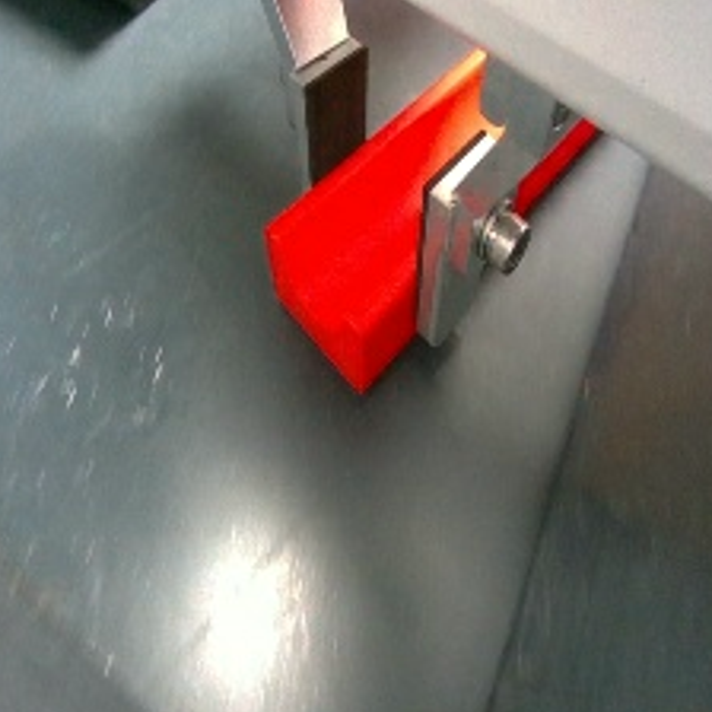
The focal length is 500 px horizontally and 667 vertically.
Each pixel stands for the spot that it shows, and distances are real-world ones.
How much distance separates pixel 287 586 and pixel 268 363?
1.89 inches

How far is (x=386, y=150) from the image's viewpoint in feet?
0.52

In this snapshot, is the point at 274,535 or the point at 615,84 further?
the point at 274,535

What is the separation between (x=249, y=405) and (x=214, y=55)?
4.75 inches

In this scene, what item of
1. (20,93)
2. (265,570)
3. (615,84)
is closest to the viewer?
(615,84)

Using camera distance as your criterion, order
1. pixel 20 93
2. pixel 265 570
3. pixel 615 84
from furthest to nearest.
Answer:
pixel 20 93
pixel 265 570
pixel 615 84

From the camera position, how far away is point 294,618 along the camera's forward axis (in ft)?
0.39

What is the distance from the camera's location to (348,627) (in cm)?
11.9

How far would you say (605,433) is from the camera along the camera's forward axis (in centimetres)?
12.3

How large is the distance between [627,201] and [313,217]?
0.11 meters

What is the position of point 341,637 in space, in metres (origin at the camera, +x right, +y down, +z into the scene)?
(-0.003, 0.050, 0.118)

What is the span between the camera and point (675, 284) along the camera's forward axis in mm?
134

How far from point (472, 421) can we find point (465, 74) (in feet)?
0.31

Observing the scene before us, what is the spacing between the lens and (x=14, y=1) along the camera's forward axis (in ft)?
0.69

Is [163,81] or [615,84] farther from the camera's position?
[163,81]

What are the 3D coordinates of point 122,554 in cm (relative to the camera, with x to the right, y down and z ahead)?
(-5.8, 3.7, 12.4)

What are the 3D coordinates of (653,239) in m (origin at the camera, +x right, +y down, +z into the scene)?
(0.091, -0.027, 0.150)

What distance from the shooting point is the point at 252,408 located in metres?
0.14

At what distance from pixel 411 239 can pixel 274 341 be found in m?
0.05

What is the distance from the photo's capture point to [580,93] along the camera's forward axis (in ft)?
0.21

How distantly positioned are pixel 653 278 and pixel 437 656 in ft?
0.33

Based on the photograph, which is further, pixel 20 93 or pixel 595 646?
pixel 20 93

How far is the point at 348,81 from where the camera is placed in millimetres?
147
